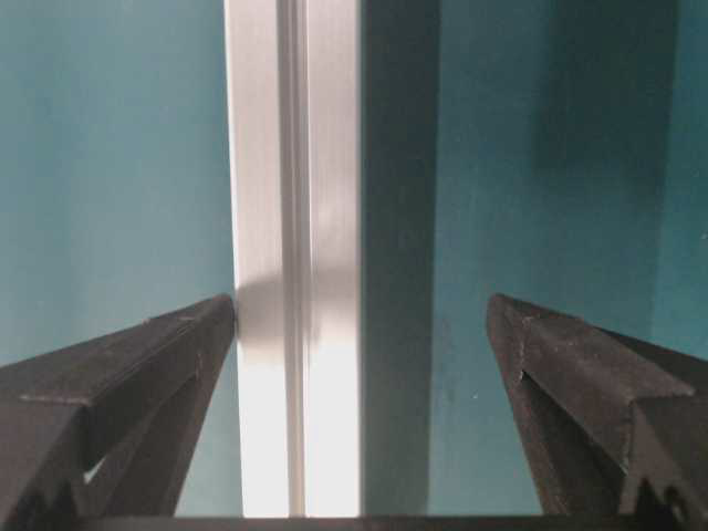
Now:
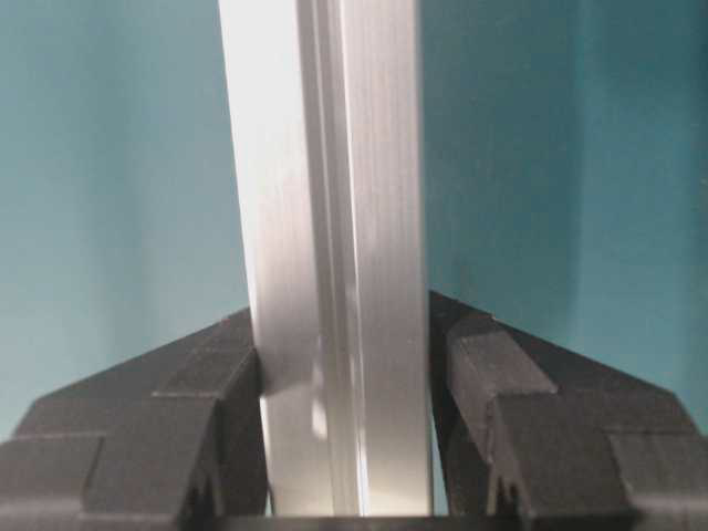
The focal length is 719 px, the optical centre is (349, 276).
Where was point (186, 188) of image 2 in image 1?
[128, 238]
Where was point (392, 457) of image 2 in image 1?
out of view
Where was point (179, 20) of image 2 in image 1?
[126, 47]
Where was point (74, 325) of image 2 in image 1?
out of view
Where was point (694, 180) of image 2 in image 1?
[697, 242]
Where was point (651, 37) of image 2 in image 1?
[652, 84]
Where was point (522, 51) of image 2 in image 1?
[512, 95]
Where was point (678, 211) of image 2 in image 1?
[680, 276]
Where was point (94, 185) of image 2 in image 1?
[20, 232]
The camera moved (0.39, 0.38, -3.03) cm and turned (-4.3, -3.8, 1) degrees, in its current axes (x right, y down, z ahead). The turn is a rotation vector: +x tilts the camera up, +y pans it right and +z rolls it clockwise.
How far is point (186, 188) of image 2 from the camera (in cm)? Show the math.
In image 1: (128, 238)
Lens distortion: small
Corrected for the turn = (128, 238) rotated by (4.3, 3.8, -1) degrees = (177, 188)
Disparity in x = 177 - 186 = -9 px, too small to triangulate
Depth by eye ≈ 25.2 cm
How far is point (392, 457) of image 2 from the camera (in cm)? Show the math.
In image 1: out of view, so can't triangulate
Depth by eye ≈ 12.0 cm
